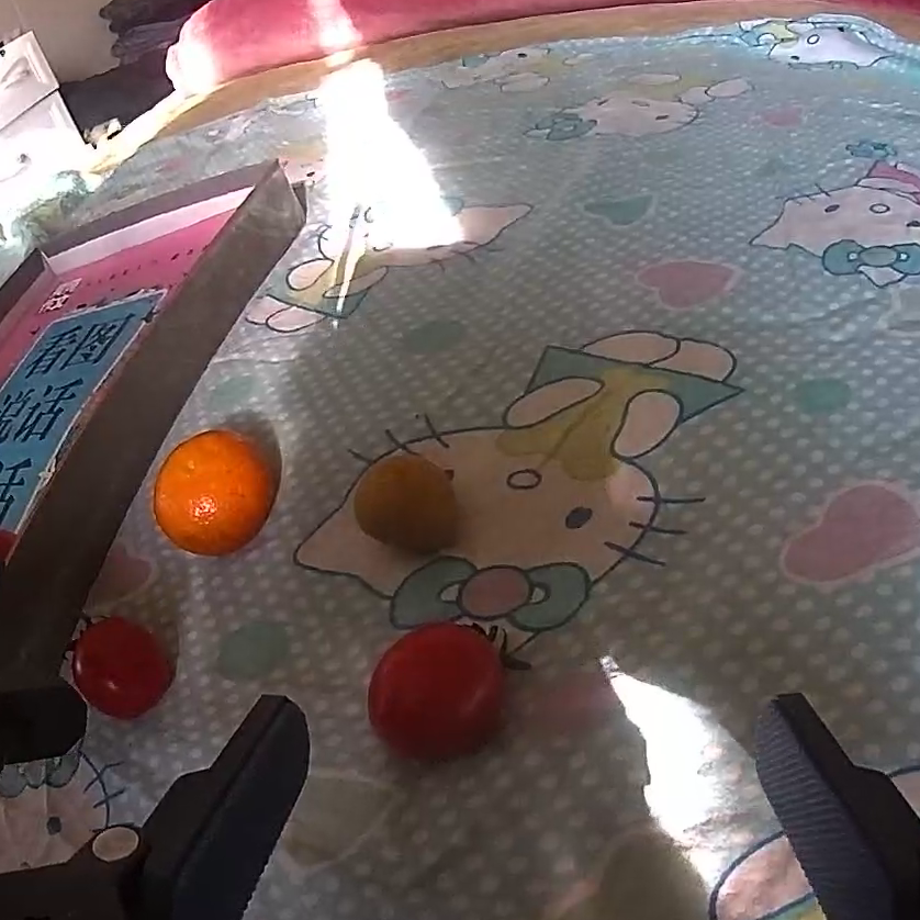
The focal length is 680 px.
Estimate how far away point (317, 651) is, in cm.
16.8
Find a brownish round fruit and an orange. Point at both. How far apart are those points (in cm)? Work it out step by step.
Brownish round fruit: pixel (405, 503), depth ~ 17.4 cm
Orange: pixel (215, 483), depth ~ 18.1 cm
Gap across the image ~ 6.0 cm
Depth gap = 18.1 - 17.4 = 0.7 cm
Straight-line distance = sqrt(gap across the image**2 + depth gap**2) = sqrt(6.0**2 + 0.7**2) = 6.0 cm
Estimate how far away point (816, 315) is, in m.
0.20
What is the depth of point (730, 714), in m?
0.13
